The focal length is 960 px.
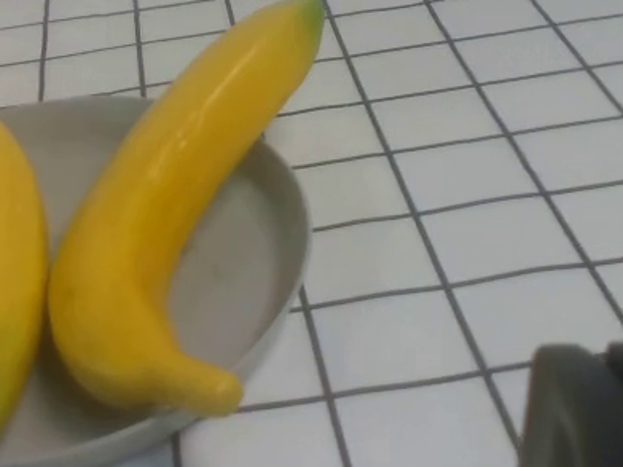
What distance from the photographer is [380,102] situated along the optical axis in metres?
0.427

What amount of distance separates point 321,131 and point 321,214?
0.056 metres

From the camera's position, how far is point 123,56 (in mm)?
476

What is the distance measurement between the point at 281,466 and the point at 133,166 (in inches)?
4.43

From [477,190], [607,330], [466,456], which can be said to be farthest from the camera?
[477,190]

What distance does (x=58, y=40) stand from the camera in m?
0.494

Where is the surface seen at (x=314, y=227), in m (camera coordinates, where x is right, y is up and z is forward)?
(0.001, 0.002, 0.365)

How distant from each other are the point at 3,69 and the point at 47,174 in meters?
0.110

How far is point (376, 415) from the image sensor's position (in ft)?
0.969

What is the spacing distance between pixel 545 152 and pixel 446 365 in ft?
0.399

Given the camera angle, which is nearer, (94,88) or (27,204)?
(27,204)

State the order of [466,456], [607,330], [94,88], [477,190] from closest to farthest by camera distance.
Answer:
1. [466,456]
2. [607,330]
3. [477,190]
4. [94,88]

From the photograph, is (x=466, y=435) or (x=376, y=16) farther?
(x=376, y=16)

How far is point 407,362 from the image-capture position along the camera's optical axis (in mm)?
310

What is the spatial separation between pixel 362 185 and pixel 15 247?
0.140 meters

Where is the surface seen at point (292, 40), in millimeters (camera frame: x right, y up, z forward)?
(-7, 74, 372)

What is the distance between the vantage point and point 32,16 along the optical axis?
518 millimetres

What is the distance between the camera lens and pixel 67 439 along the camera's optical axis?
11.42 inches

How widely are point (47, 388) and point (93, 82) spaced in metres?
0.197

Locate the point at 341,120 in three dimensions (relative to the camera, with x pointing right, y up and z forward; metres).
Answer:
(0.013, 0.049, 0.418)

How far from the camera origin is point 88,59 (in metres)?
0.476

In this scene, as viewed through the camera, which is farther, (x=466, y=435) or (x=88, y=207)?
(x=88, y=207)

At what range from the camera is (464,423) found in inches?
11.46
